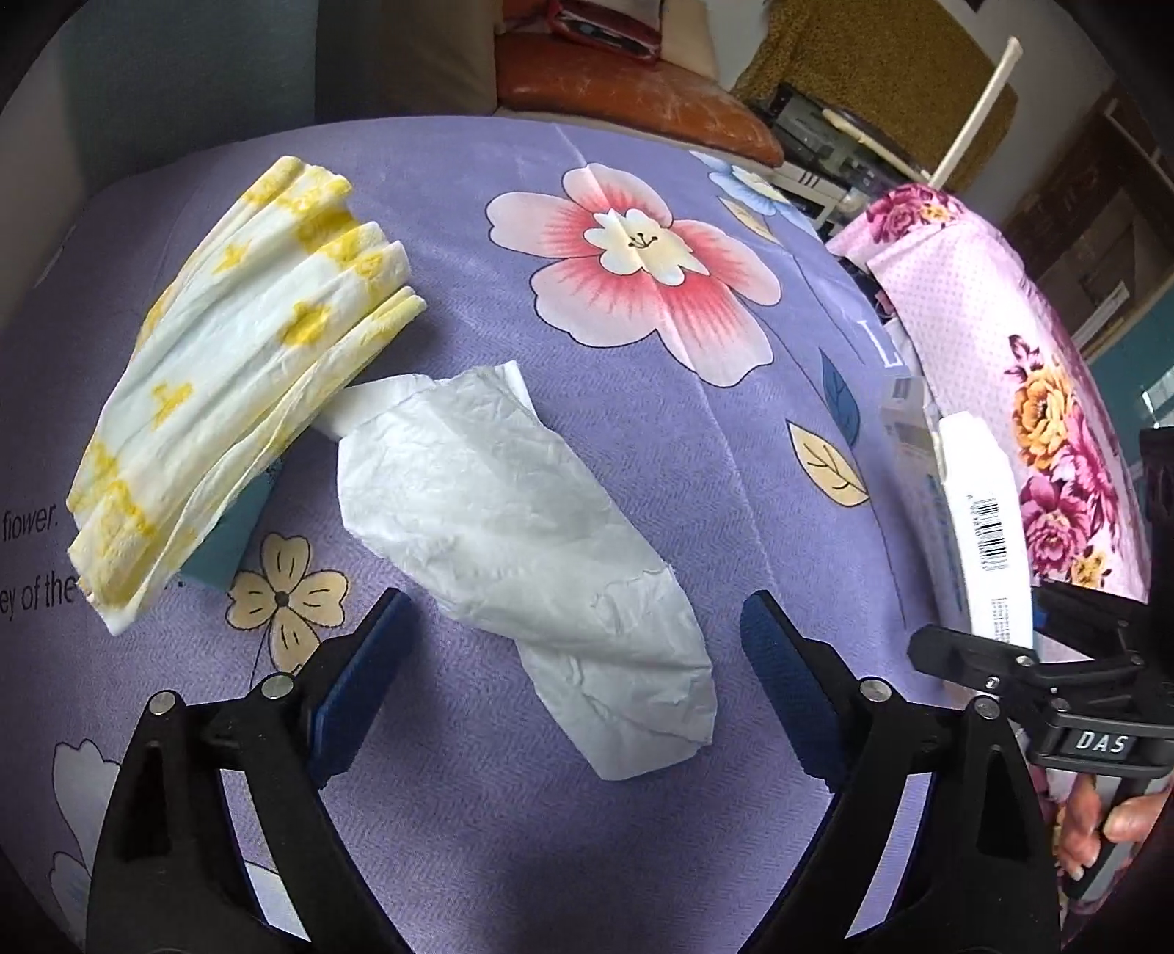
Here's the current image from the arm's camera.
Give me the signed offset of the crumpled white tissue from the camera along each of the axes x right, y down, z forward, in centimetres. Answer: (-1.4, 1.2, 10.4)
